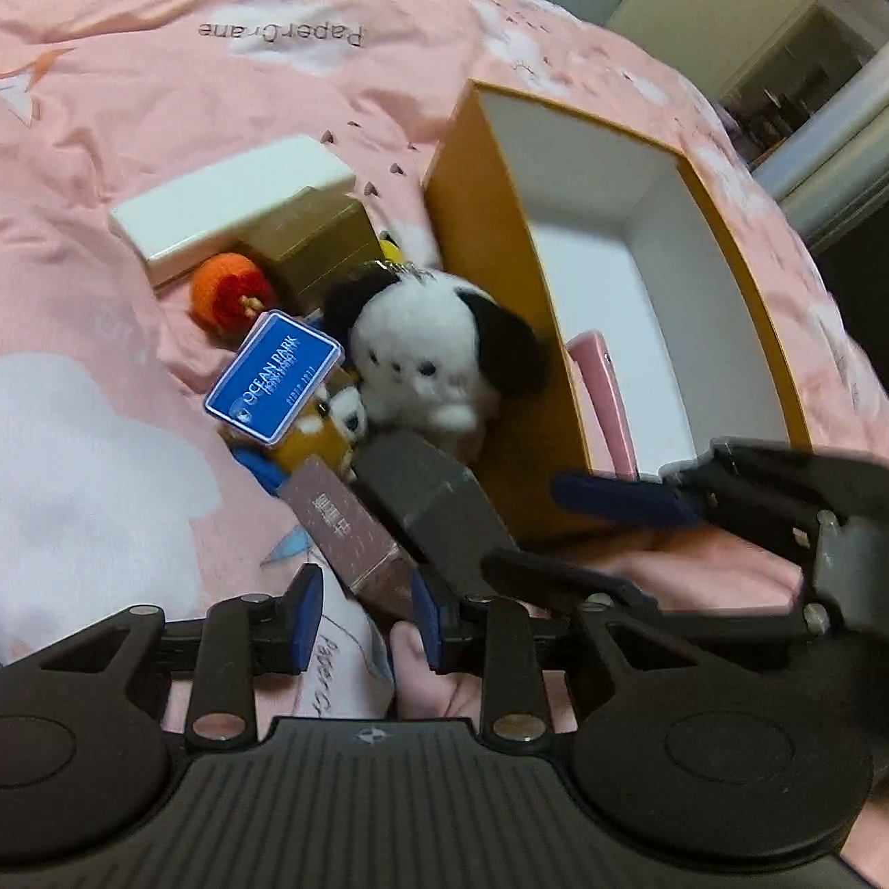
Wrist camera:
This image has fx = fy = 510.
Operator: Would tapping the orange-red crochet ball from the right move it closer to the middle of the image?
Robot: no
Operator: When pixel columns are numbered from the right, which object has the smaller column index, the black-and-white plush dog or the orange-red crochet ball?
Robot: the black-and-white plush dog
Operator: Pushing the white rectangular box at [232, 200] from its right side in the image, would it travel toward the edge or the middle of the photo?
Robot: the edge
